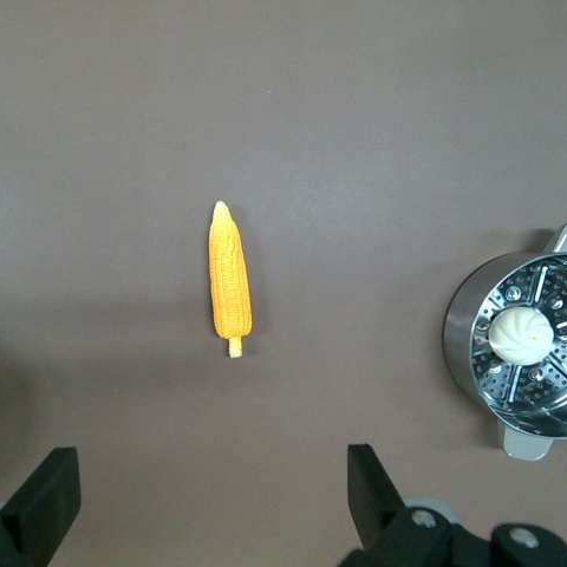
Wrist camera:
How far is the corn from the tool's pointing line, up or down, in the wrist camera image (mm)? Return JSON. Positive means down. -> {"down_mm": -1}
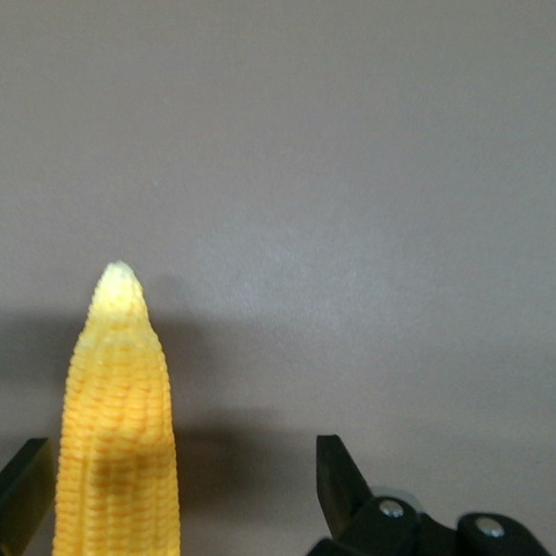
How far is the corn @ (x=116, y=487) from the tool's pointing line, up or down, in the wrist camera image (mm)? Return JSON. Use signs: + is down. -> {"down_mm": 8}
